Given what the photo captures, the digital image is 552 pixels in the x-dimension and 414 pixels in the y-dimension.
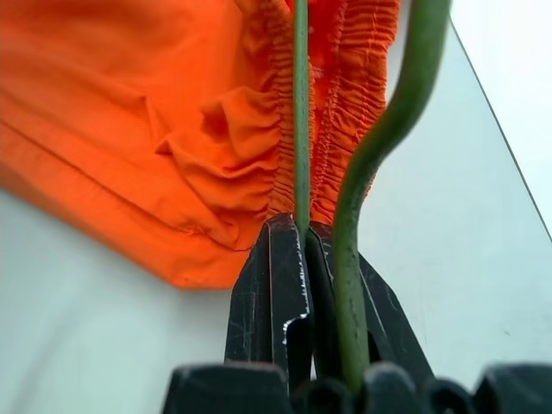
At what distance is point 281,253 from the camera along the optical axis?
0.071 metres

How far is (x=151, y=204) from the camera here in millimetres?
153

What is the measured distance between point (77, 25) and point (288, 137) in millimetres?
154

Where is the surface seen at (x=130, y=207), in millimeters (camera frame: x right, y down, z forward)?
(-64, 2, 156)

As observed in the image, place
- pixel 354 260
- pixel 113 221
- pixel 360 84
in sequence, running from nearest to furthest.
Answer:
pixel 354 260 < pixel 360 84 < pixel 113 221

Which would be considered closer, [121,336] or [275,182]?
[275,182]

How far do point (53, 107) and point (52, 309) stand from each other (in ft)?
0.341

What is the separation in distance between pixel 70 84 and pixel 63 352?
13.9cm

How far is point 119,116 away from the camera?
179 mm

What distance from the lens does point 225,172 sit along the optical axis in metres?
0.142

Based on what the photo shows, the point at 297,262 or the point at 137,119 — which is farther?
the point at 137,119

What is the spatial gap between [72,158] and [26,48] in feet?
0.262

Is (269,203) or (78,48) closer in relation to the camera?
(269,203)

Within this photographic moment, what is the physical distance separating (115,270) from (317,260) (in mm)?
147

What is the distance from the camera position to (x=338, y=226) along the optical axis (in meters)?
0.063

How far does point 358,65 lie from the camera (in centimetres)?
10.7

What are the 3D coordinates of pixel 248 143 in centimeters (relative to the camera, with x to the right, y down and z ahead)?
(-0.8, -2.2, 12.6)

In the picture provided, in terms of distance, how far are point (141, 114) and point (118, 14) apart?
61mm

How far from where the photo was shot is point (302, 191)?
0.089m

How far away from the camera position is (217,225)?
143mm

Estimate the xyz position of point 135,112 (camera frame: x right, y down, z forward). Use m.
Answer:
(-0.071, -0.048, 0.181)

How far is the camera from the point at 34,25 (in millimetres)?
194

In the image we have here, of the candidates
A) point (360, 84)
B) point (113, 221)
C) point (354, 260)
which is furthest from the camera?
point (113, 221)
